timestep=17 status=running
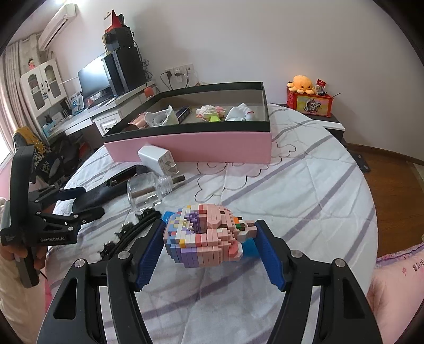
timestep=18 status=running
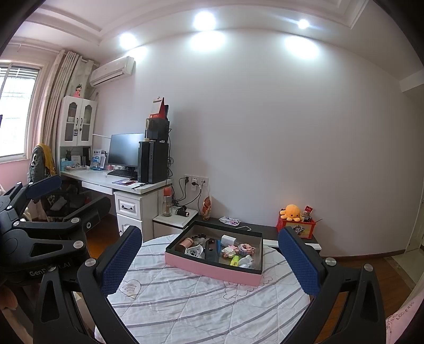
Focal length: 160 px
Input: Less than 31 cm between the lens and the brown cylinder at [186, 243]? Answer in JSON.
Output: {"value": false}
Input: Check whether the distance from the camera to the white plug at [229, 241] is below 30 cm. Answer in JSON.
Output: {"value": false}
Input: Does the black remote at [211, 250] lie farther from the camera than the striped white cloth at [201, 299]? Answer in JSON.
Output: {"value": true}
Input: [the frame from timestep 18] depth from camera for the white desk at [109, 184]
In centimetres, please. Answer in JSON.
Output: {"value_cm": 124.6}
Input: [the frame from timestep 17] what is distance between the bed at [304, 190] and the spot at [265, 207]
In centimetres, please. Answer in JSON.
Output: {"value_cm": 5.2}
